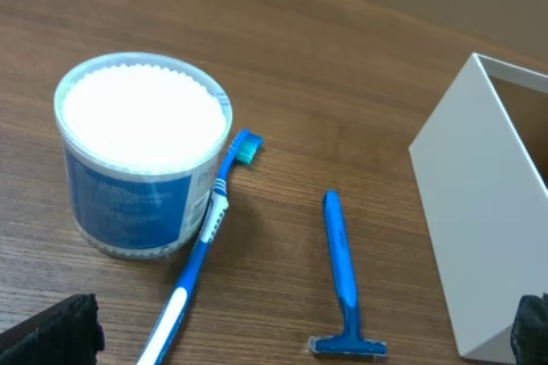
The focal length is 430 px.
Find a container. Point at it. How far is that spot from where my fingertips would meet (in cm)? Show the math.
Where the fingertips would meet: at (304, 316), depth ≈ 9.5 cm
Container: at (138, 207), depth ≈ 20.0 cm
Ahead = object depth - fingertip depth = 20.0 - 9.5 = 10.5 cm
Right of the fingertips ≈ -7.8 cm
Down from the fingertips ≈ -1.4 cm
Total distance = √(ahead² + right² + down²) = √(10.5² + (-7.8)² + (-1.4)²) = 13.2 cm
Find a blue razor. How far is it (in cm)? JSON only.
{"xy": [348, 344], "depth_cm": 23.3}
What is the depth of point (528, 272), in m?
0.222
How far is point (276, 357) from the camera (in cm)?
22.4
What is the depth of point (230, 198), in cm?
28.4
